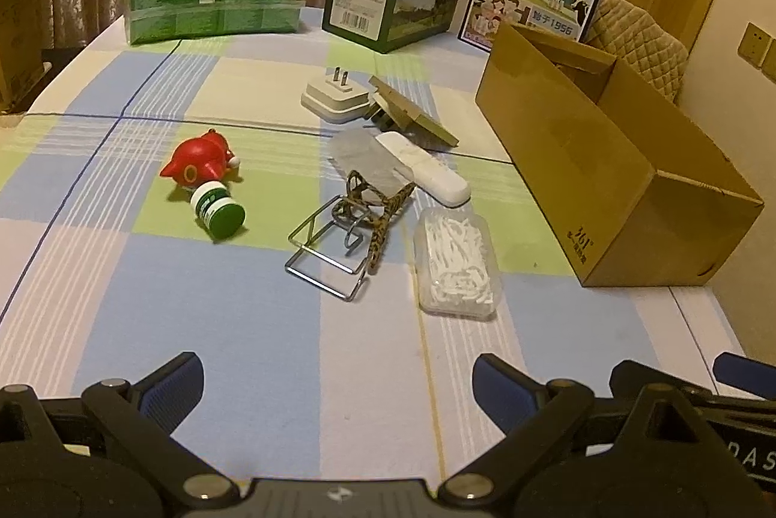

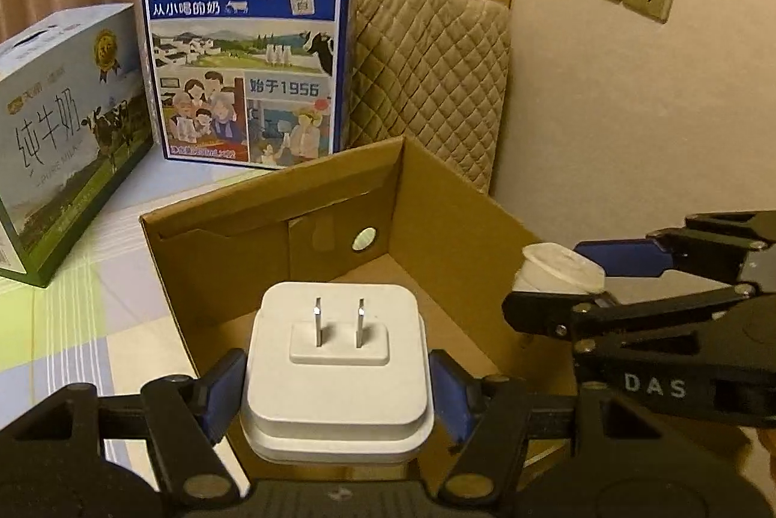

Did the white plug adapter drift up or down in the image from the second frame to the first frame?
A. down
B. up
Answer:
B
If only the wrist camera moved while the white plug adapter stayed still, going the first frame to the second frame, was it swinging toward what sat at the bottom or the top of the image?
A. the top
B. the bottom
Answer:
A
